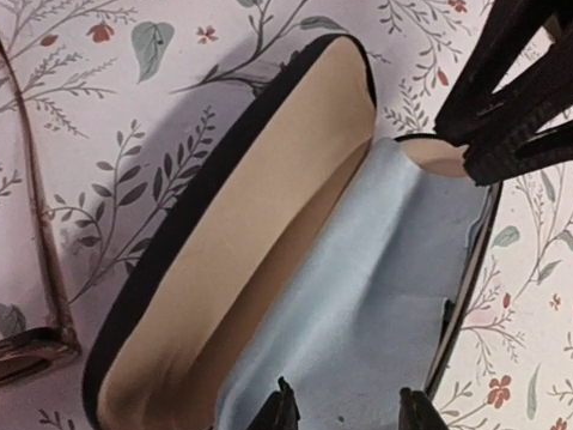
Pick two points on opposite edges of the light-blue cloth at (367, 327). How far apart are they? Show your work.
True size ≈ 5.5 cm
Edge pixels: (287, 287), (432, 360)
Apparent size = √((432 − 287)² + (360 − 287)²) = 162 px
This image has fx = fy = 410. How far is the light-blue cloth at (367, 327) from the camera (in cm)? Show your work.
Distance from the camera = focal length × true size / apparent size = 410 × 5.5 / 162 = 13.9 cm
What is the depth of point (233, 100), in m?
0.167
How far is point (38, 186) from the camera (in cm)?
12.2
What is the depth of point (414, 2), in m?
0.240
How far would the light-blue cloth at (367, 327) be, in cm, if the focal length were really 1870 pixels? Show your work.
Distance from the camera = focal length × true size / apparent size = 1870 × 5.5 / 162 = 63.5 cm
